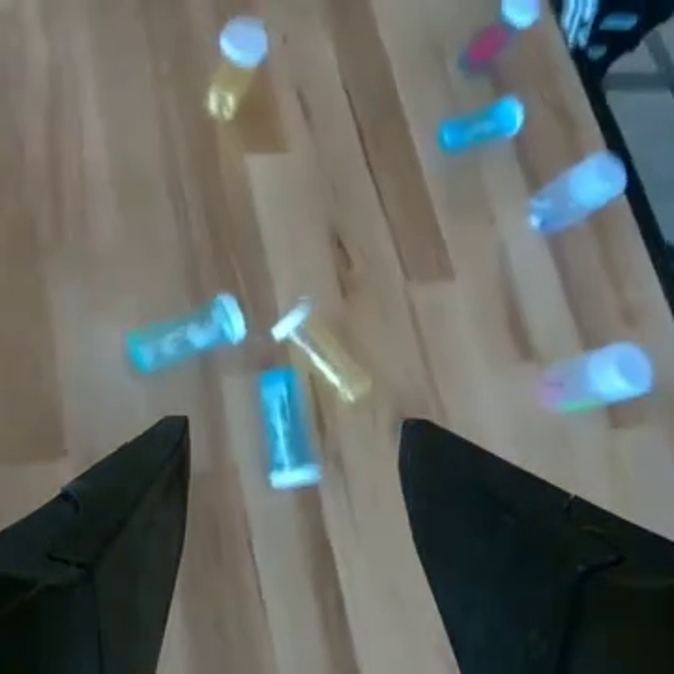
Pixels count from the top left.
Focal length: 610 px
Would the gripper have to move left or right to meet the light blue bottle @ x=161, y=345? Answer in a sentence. From the hand's current position, the light blue bottle @ x=161, y=345 is to the left.
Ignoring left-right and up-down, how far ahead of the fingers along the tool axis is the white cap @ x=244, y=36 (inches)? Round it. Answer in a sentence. The axial distance from the jaws to the white cap @ x=244, y=36 is 11 in.
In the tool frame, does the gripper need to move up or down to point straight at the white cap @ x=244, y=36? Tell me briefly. You'd move up.
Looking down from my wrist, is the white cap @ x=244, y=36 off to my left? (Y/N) Y
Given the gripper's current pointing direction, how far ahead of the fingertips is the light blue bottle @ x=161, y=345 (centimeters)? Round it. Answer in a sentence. Projected onto the approach axis, the distance from the fingertips to the light blue bottle @ x=161, y=345 comes to 22 cm.
